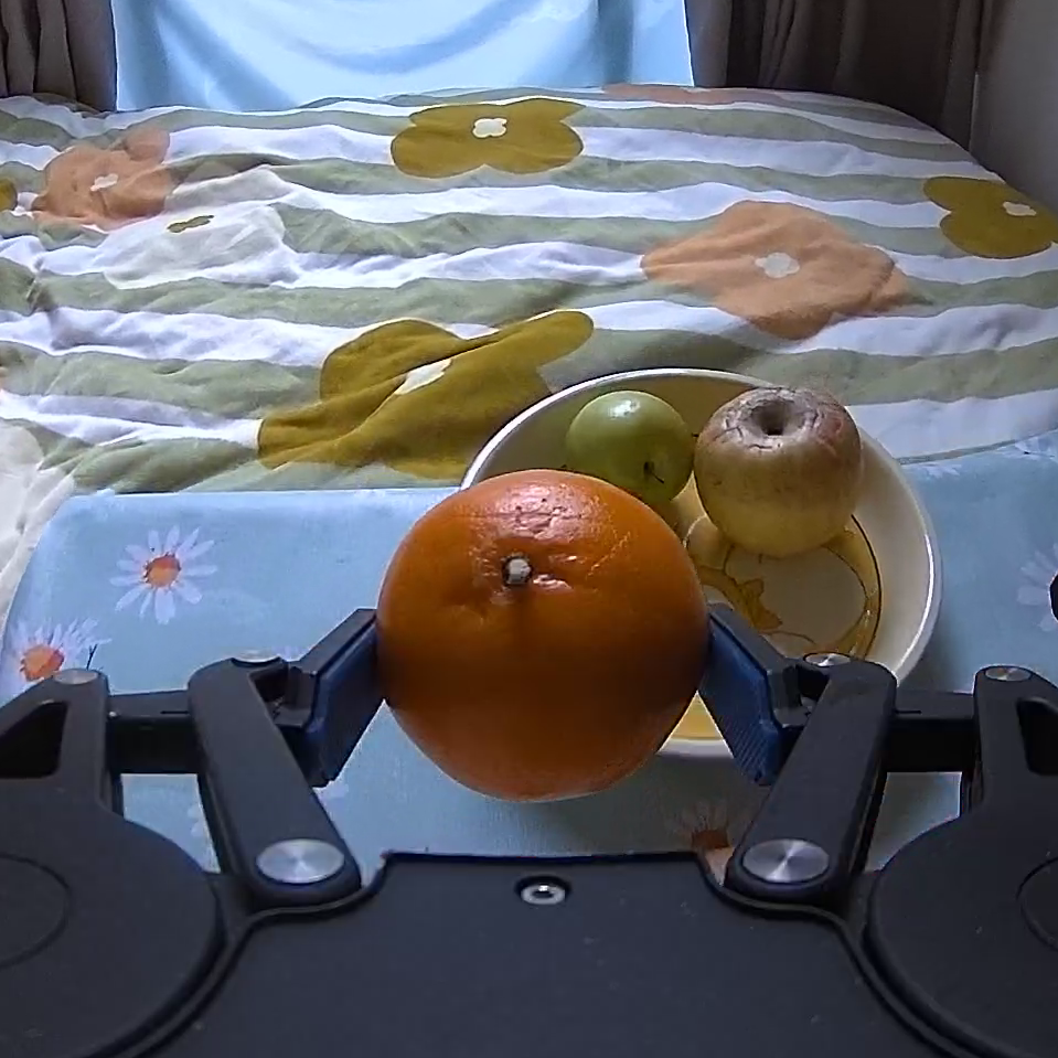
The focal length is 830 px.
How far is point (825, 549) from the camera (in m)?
0.350
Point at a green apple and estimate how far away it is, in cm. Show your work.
Pixel: (626, 437)
Edge pixels: (576, 416), (691, 467)
Size in the image = sqrt((691 - 576)^2 + (467 - 416)^2) = 126 px
Actual size ≈ 5.4 cm
Depth = focal length * actual size / size in the image = 830 * 5.4 / 126 = 35.6 cm
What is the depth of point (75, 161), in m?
1.114
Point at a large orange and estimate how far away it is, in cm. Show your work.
Pixel: (541, 607)
Edge pixels: (378, 635), (706, 635)
Size in the image = 706 - 378 = 328 px
Actual size ≈ 5.3 cm
Depth = focal length * actual size / size in the image = 830 * 5.3 / 328 = 13.4 cm
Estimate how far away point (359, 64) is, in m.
1.456
